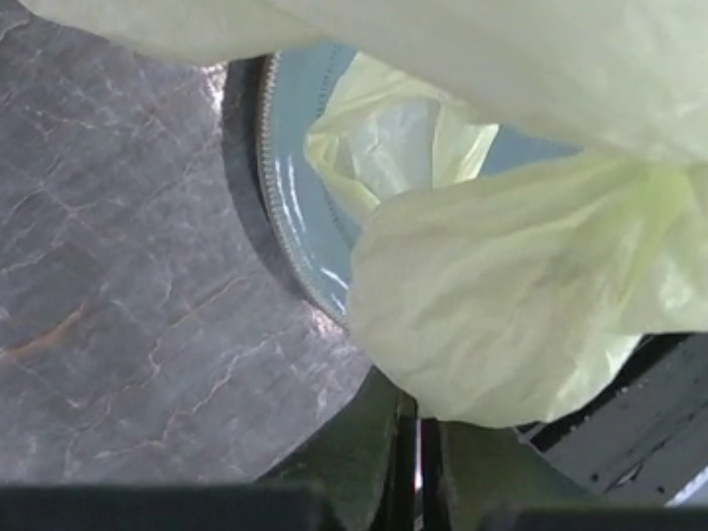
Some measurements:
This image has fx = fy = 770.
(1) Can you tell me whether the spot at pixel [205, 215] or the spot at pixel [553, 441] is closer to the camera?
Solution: spot at pixel [205, 215]
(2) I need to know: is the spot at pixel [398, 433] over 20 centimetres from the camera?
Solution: no
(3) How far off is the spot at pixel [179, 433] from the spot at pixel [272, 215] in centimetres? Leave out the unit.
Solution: 10.5
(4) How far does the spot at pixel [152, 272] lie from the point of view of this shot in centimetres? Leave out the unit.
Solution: 31.5
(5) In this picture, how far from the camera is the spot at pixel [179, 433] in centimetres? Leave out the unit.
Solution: 34.0
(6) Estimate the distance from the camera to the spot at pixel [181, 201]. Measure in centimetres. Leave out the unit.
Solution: 31.2
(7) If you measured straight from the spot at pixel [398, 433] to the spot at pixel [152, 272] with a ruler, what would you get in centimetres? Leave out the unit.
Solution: 23.4
